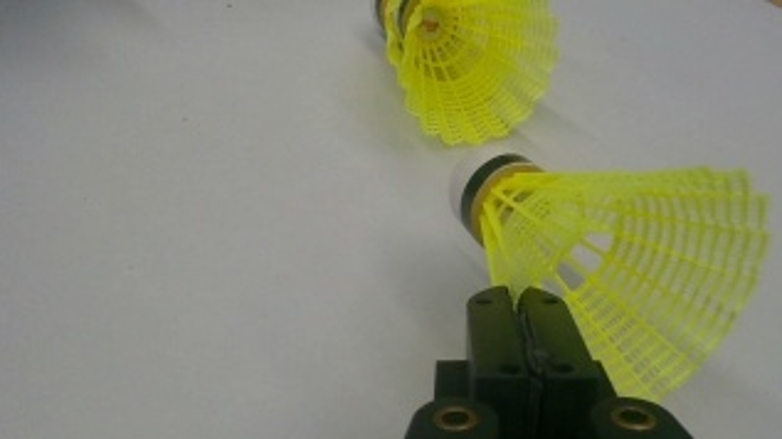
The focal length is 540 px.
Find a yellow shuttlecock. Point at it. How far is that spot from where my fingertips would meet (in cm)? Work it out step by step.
Where the fingertips would meet: at (507, 337), depth ≈ 11.2 cm
Yellow shuttlecock: at (472, 50), depth ≈ 23.2 cm
Ahead = object depth − fingertip depth = 23.2 − 11.2 = 12.0 cm
Right of the fingertips ≈ -0.5 cm
Down from the fingertips ≈ -11.6 cm
Total distance = √(ahead² + right² + down²) = √(12.0² + (-0.5)² + (-11.6)²) = 16.7 cm
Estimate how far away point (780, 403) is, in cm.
15.9
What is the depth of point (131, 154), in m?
0.198
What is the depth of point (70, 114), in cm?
20.9
